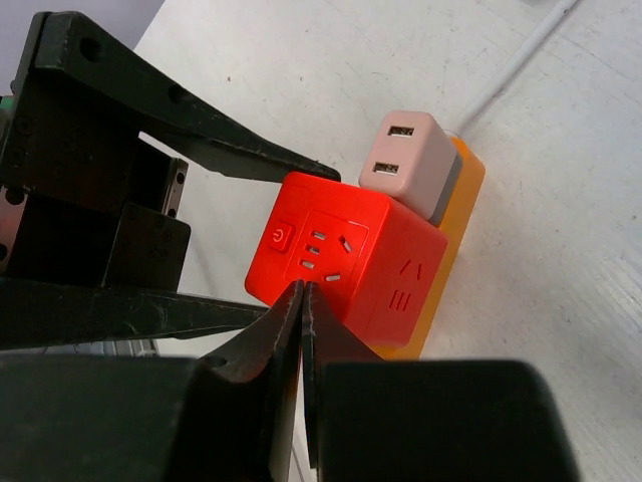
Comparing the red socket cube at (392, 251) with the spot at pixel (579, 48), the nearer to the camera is the red socket cube at (392, 251).
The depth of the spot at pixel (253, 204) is 33.7 centimetres.
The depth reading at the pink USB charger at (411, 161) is 16.8 centimetres.
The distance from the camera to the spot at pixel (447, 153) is 18.3 centimetres.
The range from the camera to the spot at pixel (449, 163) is 18.7 centimetres.
